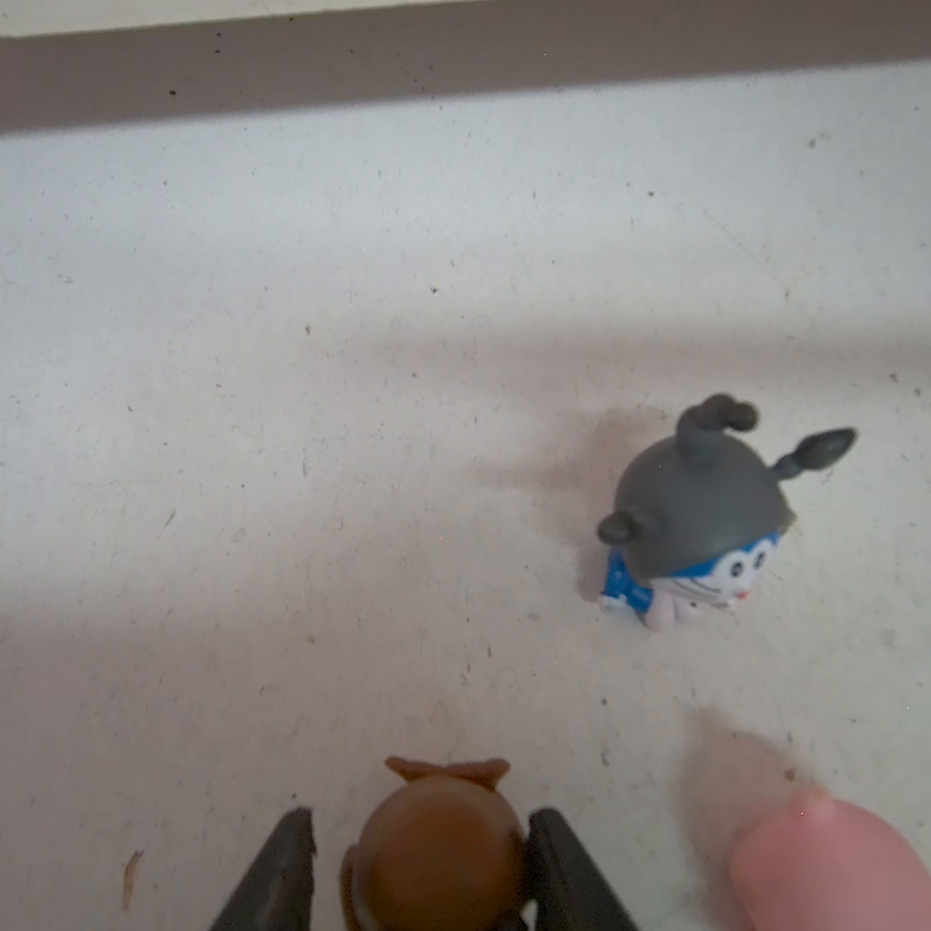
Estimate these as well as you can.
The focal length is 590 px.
What translation of the gripper, in its own frame, lands the fingertips on the grey-capped figurine near 695,516 in centimeters? Answer in a sentence. Go 4.6 cm right, 4.3 cm up and 2.5 cm forward.
What translation of the gripper, in its own frame, lands the fingertips on the pink pig in centimeters? Answer in a sentence. Go 6.8 cm right, 0.8 cm down and 0.6 cm back.
The gripper needs to line up with the brown figurine near 434,876; what side-to-side move does that take in centimeters? Tell me briefly. Just about 0.2 cm right.
